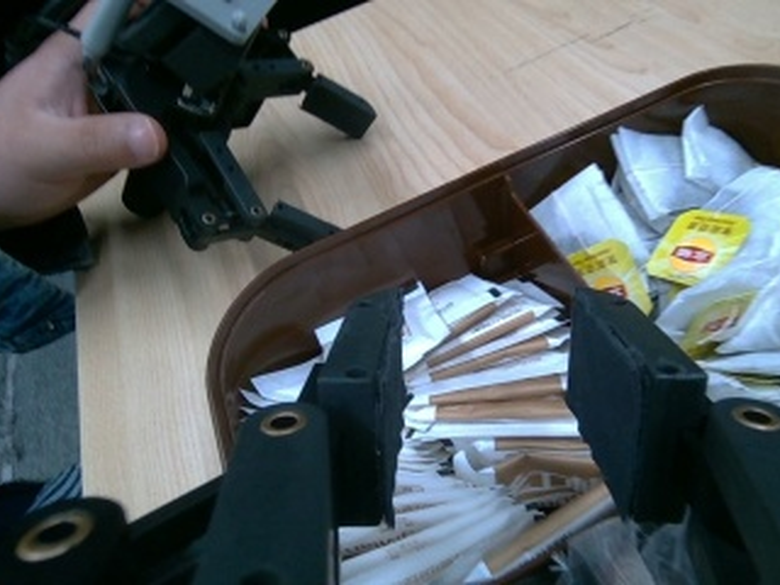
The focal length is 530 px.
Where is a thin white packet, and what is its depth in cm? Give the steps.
Position in the image: (717, 162)
Edges: (684, 130), (732, 178)
Size in the image = √((732 − 684)² + (178 − 130)²) = 68 px
Actual size ≈ 2.8 cm
Depth = focal length × actual size ÷ size in the image = 530 × 2.8 ÷ 68 = 21.8 cm
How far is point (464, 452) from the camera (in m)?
0.153
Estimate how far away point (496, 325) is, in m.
0.193
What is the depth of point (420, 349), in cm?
19.1
